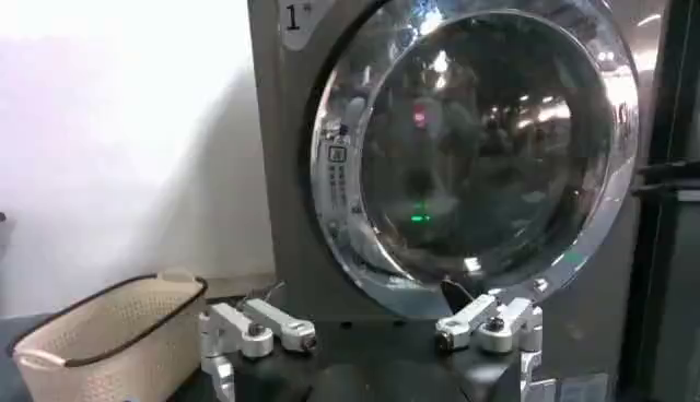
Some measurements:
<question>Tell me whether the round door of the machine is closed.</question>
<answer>Yes, the round door is closed.</answer>
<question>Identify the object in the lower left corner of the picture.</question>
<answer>It is a beige basket with a dark rim.</answer>
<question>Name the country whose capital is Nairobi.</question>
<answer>Nairobi is the capital of Kenya.</answer>
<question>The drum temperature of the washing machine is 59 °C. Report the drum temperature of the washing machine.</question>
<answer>The drum temperature of the washing machine is 59 °C.</answer>
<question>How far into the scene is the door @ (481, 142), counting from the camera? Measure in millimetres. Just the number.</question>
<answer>560</answer>
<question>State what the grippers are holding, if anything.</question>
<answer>Nothing; they are empty.</answer>
